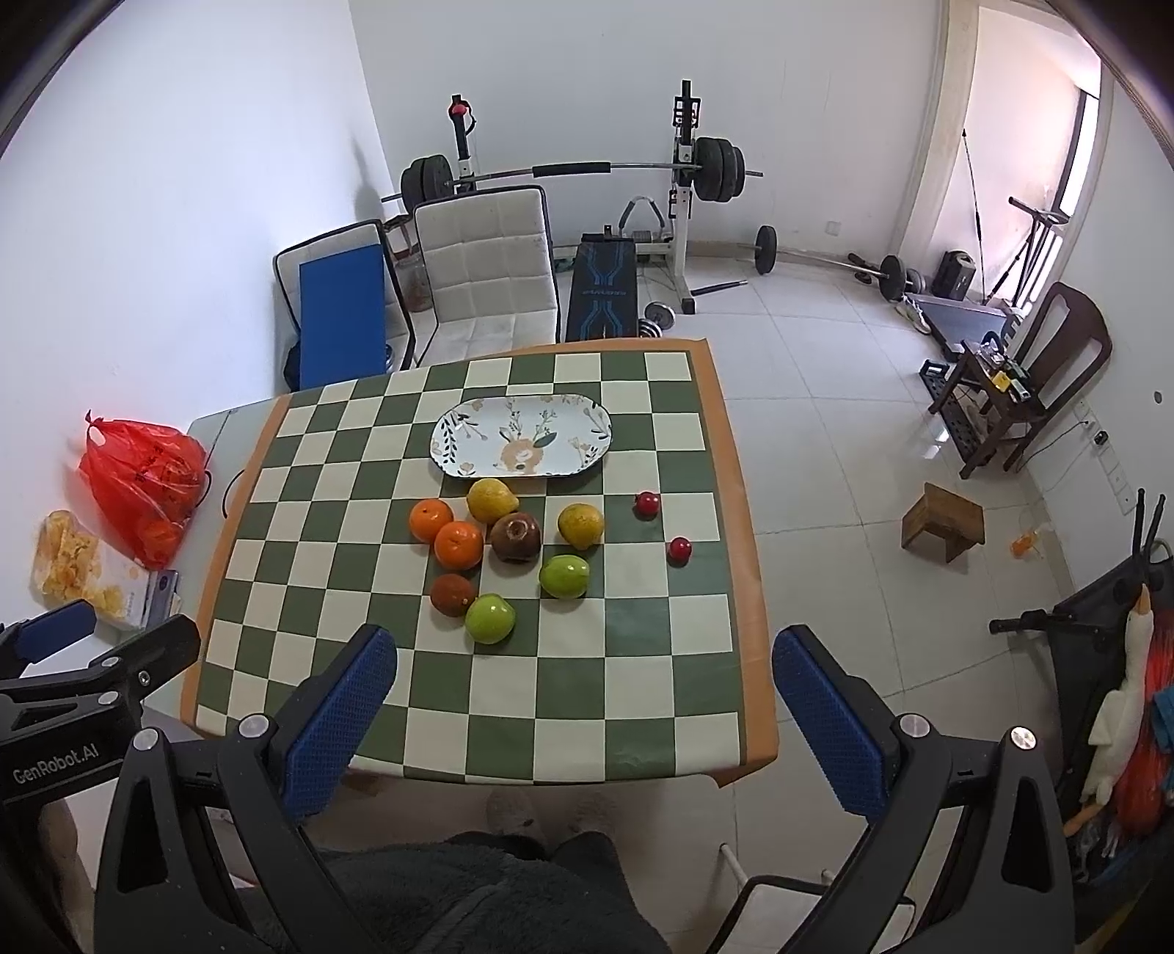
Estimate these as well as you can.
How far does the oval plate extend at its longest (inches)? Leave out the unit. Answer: 11
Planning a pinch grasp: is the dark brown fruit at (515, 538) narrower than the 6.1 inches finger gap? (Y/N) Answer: Y.
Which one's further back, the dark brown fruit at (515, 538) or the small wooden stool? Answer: small wooden stool
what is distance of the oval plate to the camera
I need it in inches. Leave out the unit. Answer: 27
